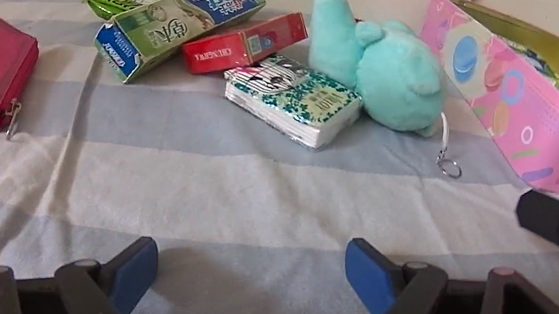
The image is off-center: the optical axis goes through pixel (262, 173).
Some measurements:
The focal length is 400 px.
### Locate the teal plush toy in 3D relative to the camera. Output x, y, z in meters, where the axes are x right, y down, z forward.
(0.083, -0.050, 0.227)

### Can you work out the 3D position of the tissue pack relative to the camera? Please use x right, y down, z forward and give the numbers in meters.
(0.025, -0.030, 0.232)

